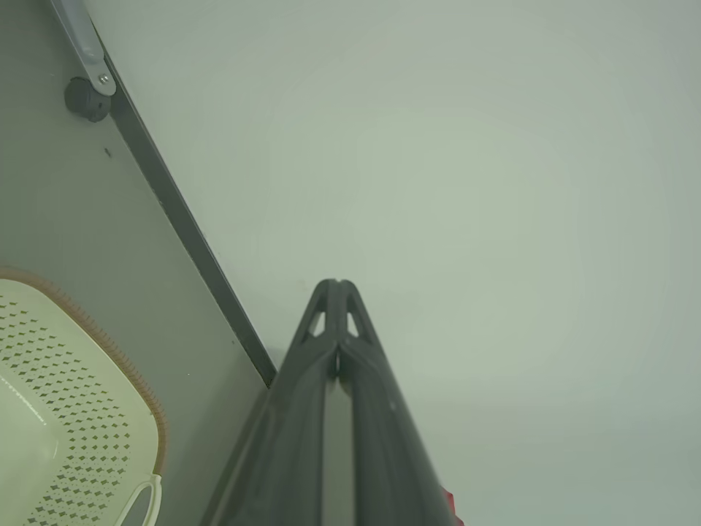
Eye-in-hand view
distance from the surface at column 18, row 463 to the surface at column 225, row 200?
[A] 0.255 m [B] 0.960 m [C] 0.494 m
Answer: C
does the surface at column 225, row 200 sit closer to the lens than the surface at column 475, row 169 does
[A] Yes [B] No
Answer: B
What's the depth of the surface at column 584, row 352 in this frame?
[A] 0.716 m [B] 1.467 m [C] 0.349 m
Answer: A
Which is nearer to the camera, would you say: the surface at column 223, row 427 or the surface at column 504, row 135?
[A] the surface at column 223, row 427 [B] the surface at column 504, row 135
Answer: B
What distance separates the surface at column 504, row 135 from the surface at column 439, row 296?
[A] 0.310 m [B] 0.162 m
Answer: A
